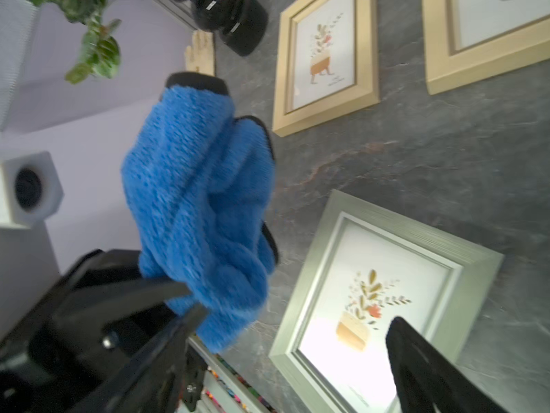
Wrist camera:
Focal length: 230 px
The camera sees the point at (211,157) at a depth of 12 centimeters.
In this photo, of the point at (523,31) and the point at (342,66), the more distant one is the point at (342,66).
The depth of the point at (376,400) is 20 centimeters.
The z-distance from the camera to the point at (346,119) is 27 centimeters.
